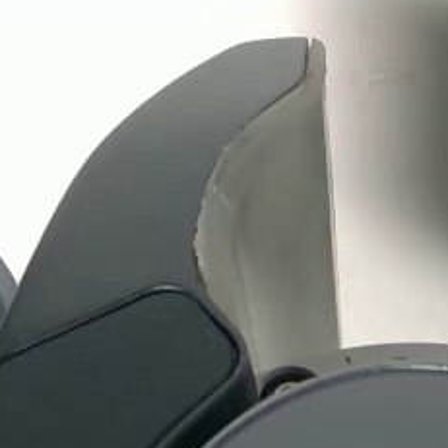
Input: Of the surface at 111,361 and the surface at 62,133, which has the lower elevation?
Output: surface at 62,133
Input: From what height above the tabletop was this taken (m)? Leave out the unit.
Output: 0.217
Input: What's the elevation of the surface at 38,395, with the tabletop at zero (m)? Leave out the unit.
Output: 0.177
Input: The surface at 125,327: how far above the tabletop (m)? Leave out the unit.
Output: 0.169
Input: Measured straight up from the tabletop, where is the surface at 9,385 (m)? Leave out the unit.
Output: 0.176
